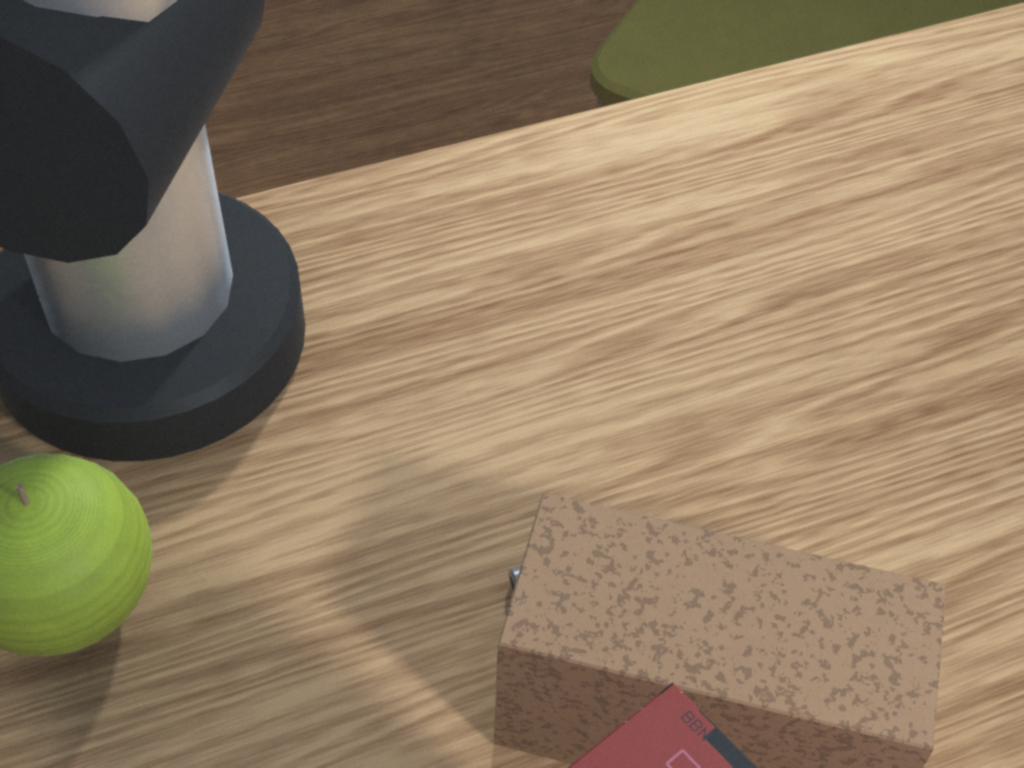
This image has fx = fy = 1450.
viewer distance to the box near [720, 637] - 19 inches
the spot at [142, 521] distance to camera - 21 inches
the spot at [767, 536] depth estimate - 23 inches
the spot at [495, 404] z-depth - 25 inches
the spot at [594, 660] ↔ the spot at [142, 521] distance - 7 inches
